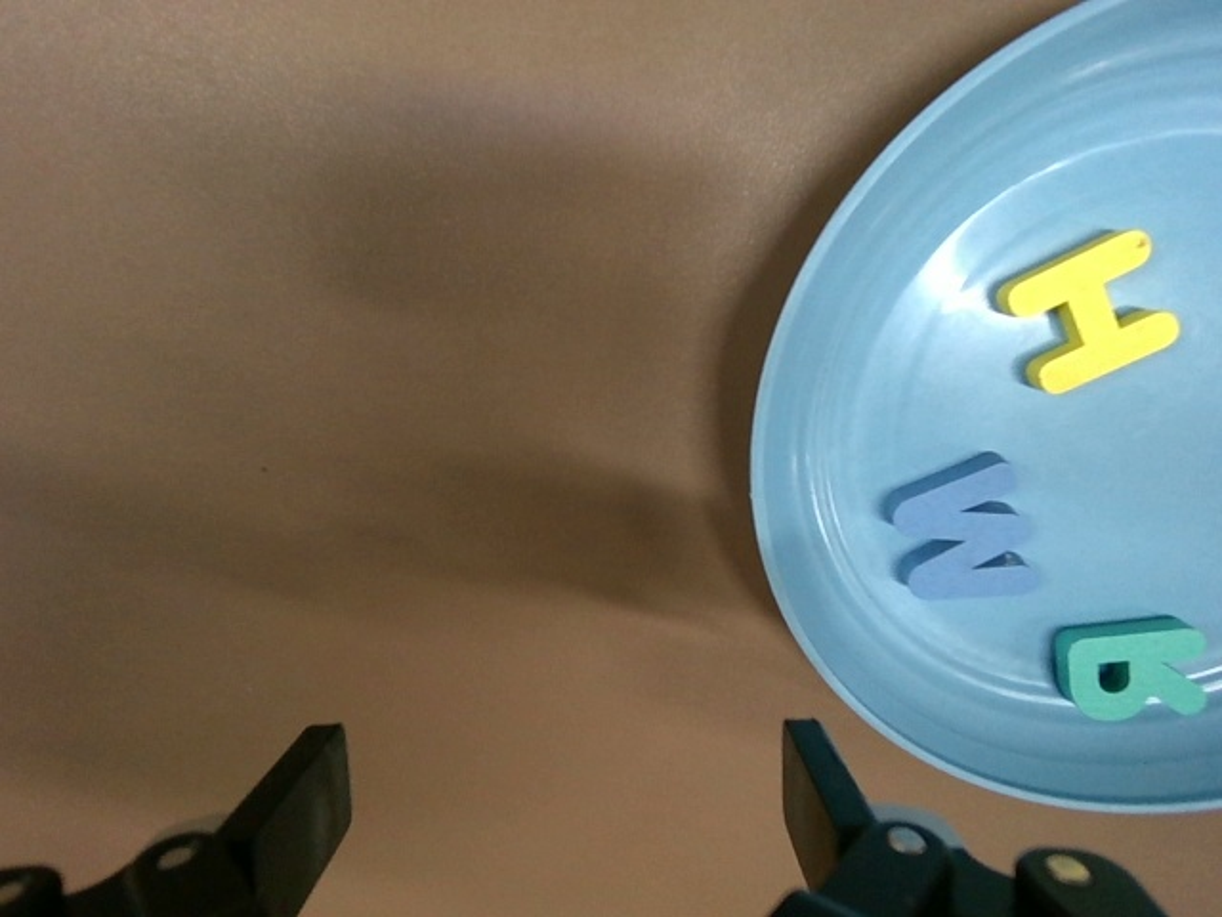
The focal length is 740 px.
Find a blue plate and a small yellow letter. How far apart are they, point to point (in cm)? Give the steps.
Blue plate: pixel (1079, 138), depth: about 16.2 cm
Small yellow letter: pixel (1104, 342), depth: about 17.0 cm
Difference across the image: about 4.5 cm
Depth difference = 17.0 - 16.2 = 0.8 cm
Distance = sqrt(difference across the image^2 + depth difference^2) = sqrt(4.5^2 + 0.8^2) = 4.6 cm
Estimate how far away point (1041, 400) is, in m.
0.183
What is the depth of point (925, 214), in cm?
16.7
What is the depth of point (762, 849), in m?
0.238
